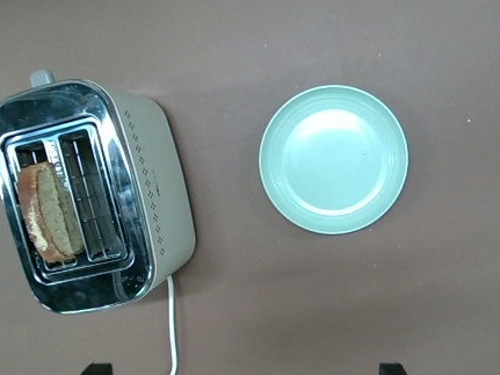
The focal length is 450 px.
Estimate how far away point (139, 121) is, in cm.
52.7
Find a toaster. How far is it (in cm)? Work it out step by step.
Location: (106, 139)
Edge pixels: (62, 81), (125, 302)
Apparent size = √((125 − 62)² + (302 − 81)²) = 230 px
Real size ≈ 24.3 cm
Depth = focal length × real size ÷ apparent size = 450 × 24.3 ÷ 230 = 47.5 cm
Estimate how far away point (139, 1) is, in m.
0.63
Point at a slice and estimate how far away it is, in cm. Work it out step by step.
Location: (52, 223)
Edge pixels: (32, 164), (64, 260)
Apparent size = √((64 − 32)² + (260 − 164)²) = 101 px
Real size ≈ 10.2 cm
Depth = focal length × real size ÷ apparent size = 450 × 10.2 ÷ 101 = 45.4 cm
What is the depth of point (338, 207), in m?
0.62
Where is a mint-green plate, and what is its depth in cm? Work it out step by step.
Location: (333, 150)
Edge pixels: (281, 212), (386, 106)
Apparent size = √((386 − 281)² + (212 − 106)²) = 149 px
Real size ≈ 19.9 cm
Depth = focal length × real size ÷ apparent size = 450 × 19.9 ÷ 149 = 60.1 cm
